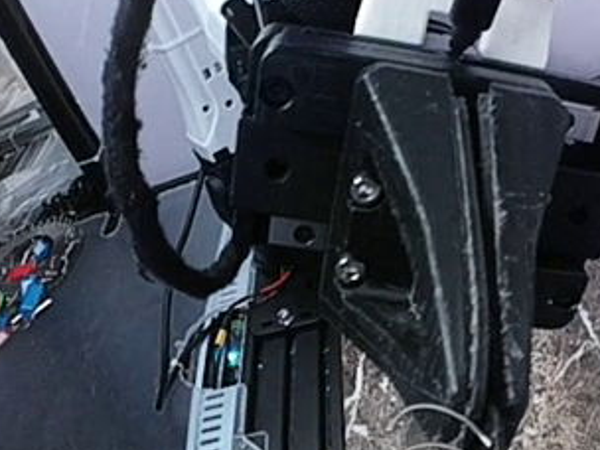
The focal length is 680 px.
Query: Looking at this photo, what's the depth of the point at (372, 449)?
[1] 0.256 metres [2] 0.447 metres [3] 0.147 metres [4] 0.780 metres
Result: [2]
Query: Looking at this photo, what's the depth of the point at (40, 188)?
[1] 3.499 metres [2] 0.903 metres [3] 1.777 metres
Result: [2]
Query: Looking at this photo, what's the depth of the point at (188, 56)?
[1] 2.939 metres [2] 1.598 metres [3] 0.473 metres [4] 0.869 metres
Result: [3]
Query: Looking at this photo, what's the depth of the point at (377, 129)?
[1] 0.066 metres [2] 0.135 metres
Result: [2]
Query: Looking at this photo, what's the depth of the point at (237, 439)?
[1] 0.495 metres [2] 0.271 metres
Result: [1]
